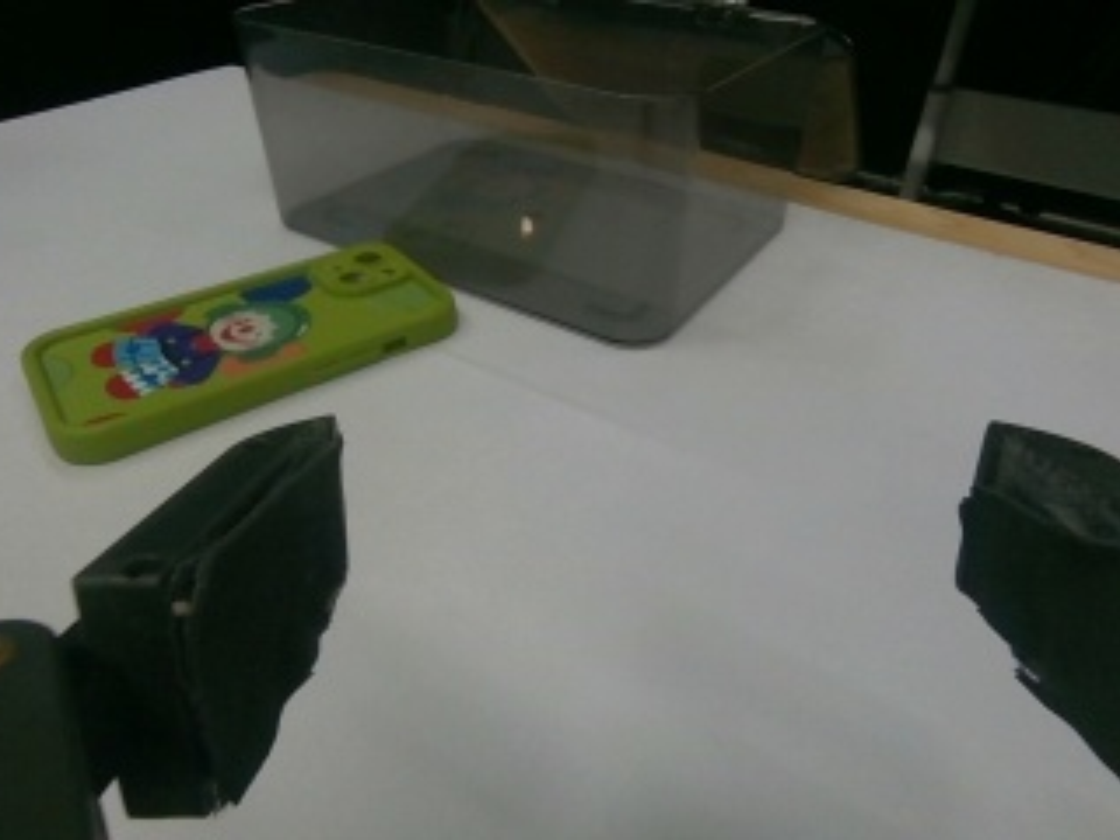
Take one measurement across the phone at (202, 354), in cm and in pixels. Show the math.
Actual size ≈ 14.8 cm
Endpoints: (40, 409), (432, 278)
Apparent size = √((432 − 40)² + (409 − 278)²) = 413 px
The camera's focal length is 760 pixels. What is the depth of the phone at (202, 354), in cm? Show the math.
Depth = focal length × actual size ÷ apparent size = 760 × 14.8 ÷ 413 = 27.2 cm
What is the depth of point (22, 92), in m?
0.940
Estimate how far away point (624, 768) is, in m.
0.173
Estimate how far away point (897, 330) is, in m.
0.325
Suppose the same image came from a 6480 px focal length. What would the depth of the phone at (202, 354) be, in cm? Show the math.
Depth = focal length × actual size ÷ apparent size = 6480 × 14.8 ÷ 413 = 232.2 cm
